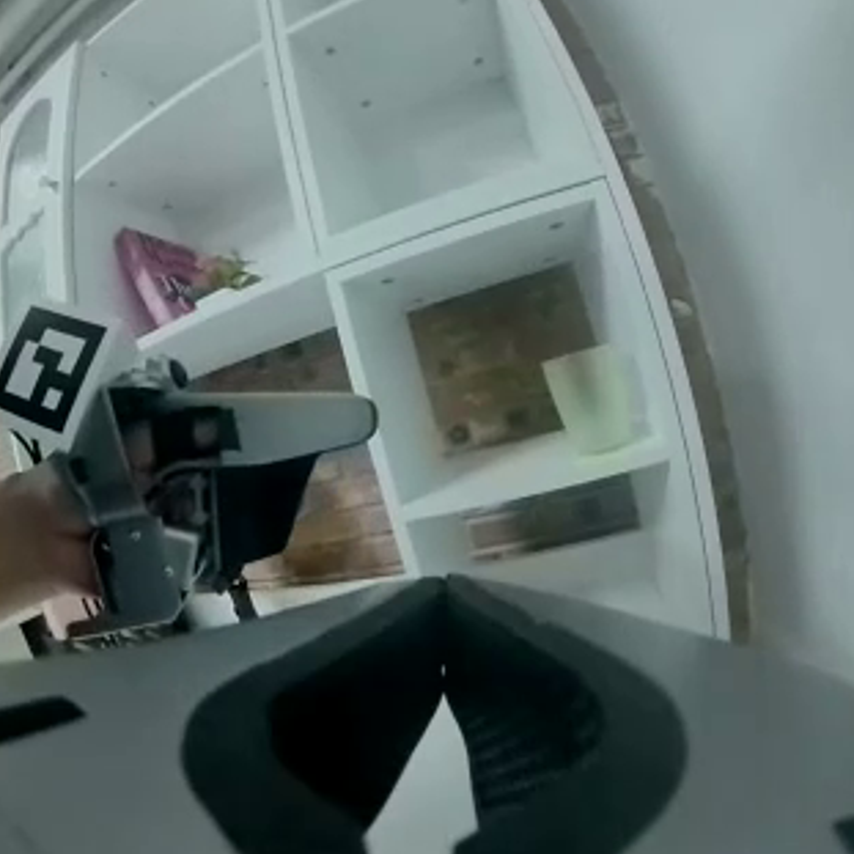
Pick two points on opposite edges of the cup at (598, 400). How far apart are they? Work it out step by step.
True size ≈ 7.2 cm
Edge pixels: (559, 413), (632, 389)
Apparent size = √((632 − 559)² + (413 − 389)²) = 77 px
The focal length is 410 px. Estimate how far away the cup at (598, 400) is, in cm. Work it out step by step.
Distance from the camera = focal length × true size ÷ apparent size = 410 × 7.2 ÷ 77 = 38.3 cm
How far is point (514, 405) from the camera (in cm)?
66.9
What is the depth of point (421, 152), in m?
0.614
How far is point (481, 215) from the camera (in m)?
0.366
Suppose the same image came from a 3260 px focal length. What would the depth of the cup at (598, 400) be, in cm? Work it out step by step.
Distance from the camera = focal length × true size ÷ apparent size = 3260 × 7.2 ÷ 77 = 304.8 cm
